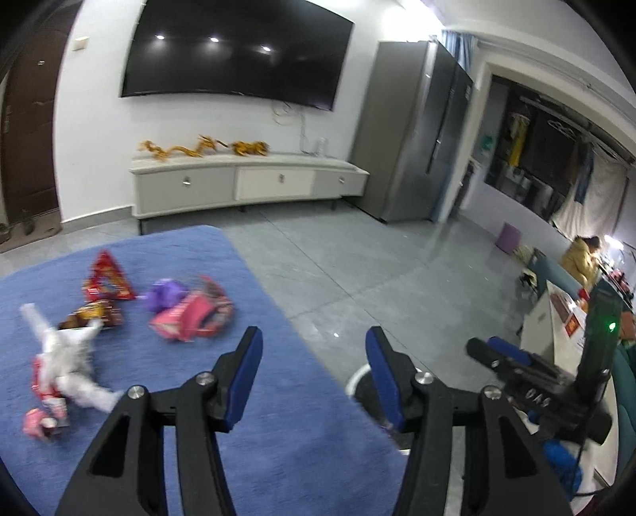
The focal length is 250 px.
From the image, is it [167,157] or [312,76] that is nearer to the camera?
[167,157]

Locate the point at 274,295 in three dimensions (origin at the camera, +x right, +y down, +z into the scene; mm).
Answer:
(-178, 124, 1061)

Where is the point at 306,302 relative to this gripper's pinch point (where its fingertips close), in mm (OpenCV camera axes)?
(-35, 120, 944)

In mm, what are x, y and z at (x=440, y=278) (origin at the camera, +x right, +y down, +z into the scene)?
(866, 80, 1523)

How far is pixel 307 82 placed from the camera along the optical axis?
1.420 m

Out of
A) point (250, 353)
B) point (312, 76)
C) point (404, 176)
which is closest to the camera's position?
point (250, 353)

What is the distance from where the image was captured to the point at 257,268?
3.925 ft

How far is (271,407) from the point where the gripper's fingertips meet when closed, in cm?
15.0

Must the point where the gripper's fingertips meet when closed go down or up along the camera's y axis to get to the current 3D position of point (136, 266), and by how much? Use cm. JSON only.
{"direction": "up", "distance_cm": 3.5}

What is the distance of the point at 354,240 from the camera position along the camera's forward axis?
1673mm

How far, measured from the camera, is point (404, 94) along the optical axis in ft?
5.015

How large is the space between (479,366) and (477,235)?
2.574m

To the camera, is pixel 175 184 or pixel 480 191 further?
pixel 480 191

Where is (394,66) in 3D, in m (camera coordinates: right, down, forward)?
(0.686, -1.721, 1.484)

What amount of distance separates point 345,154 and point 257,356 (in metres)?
2.337

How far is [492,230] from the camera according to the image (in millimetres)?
3140

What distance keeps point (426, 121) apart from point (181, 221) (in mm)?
2001

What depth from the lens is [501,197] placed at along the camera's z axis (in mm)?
2910

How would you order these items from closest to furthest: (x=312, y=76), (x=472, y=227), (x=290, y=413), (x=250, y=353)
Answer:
(x=250, y=353), (x=290, y=413), (x=312, y=76), (x=472, y=227)

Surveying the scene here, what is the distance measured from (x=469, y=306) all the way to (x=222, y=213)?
1.762 metres

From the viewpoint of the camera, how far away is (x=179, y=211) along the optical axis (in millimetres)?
1259

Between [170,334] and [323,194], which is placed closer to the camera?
[170,334]

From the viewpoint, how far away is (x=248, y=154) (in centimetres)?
146.2

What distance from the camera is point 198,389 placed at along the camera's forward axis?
0.071 meters

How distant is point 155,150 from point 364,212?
1.804m

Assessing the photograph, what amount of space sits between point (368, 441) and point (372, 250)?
1.484 metres

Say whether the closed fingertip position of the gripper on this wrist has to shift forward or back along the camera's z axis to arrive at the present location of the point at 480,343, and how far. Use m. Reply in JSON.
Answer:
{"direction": "forward", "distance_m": 0.046}
